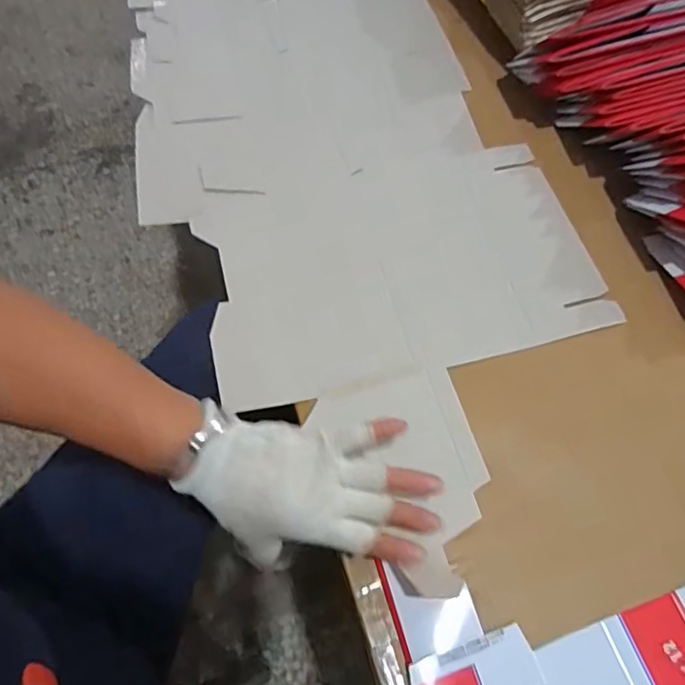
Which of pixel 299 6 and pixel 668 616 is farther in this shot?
pixel 299 6

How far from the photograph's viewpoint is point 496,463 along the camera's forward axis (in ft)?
1.51

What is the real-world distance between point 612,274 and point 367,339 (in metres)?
0.25

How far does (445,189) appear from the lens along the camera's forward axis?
593mm

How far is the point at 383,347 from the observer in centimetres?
51.3

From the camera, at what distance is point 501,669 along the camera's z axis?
38.7 centimetres

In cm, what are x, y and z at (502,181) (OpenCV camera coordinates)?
(17.1, -17.1, 59.1)

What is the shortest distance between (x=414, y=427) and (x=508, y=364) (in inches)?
4.14

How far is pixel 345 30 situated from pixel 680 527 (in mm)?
652

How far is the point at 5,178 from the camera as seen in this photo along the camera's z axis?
1.65 m

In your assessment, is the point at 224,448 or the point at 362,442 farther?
the point at 362,442

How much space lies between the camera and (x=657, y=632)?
0.40 metres

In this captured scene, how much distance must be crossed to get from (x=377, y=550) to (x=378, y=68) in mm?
542

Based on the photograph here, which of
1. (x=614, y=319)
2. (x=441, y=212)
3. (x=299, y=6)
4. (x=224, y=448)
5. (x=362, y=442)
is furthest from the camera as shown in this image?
(x=299, y=6)

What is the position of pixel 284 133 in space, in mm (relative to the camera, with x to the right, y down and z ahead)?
(-63, -231, 623)

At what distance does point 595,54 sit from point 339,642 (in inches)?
39.37

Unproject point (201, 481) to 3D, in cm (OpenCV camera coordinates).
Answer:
(-8.9, 8.8, 36.7)

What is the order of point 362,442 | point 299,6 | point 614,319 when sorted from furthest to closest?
1. point 299,6
2. point 614,319
3. point 362,442

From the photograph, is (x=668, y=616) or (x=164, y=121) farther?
(x=164, y=121)

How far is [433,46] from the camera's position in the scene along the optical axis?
670 millimetres

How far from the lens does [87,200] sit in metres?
1.55

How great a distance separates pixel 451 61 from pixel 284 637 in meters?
0.98

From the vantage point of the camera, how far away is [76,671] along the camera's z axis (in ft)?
1.33
